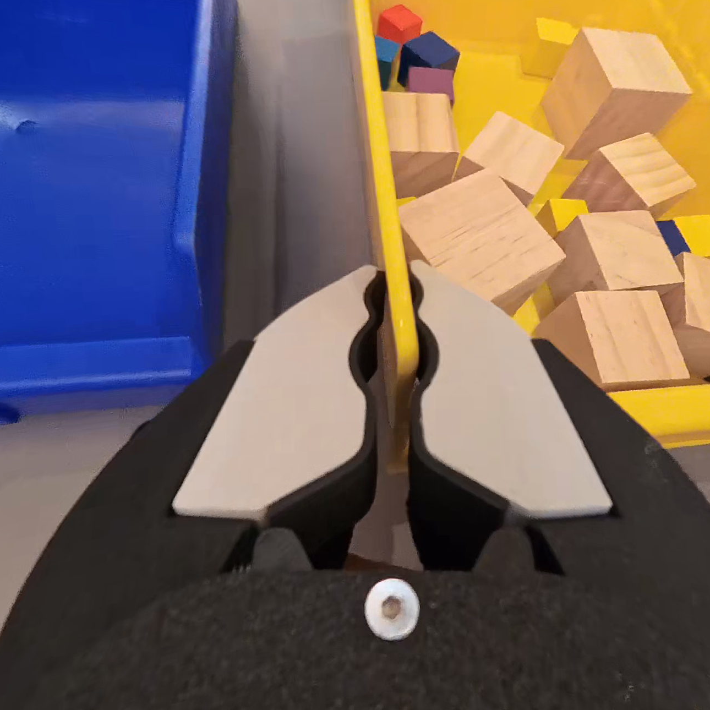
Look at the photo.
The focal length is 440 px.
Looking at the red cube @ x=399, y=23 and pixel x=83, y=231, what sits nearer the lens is pixel x=83, y=231.
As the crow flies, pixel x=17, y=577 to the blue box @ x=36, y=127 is 201 mm.
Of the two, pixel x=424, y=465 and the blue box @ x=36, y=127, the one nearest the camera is pixel x=424, y=465.
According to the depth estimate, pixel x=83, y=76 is 240 mm from the camera.
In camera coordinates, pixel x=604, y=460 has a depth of 69 mm.
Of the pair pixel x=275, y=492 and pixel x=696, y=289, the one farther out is pixel x=696, y=289.
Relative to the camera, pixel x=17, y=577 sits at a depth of 166 mm.
